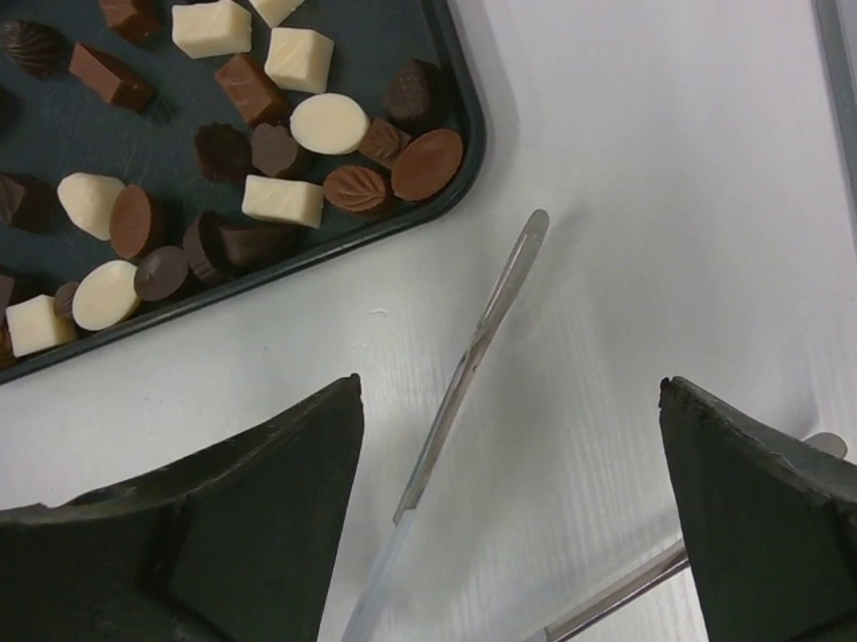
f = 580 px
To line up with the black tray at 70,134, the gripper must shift left.
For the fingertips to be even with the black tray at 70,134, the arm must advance 20 cm.
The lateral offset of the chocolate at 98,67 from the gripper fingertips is 21 cm to the left.
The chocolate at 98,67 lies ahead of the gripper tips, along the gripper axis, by 20 cm.
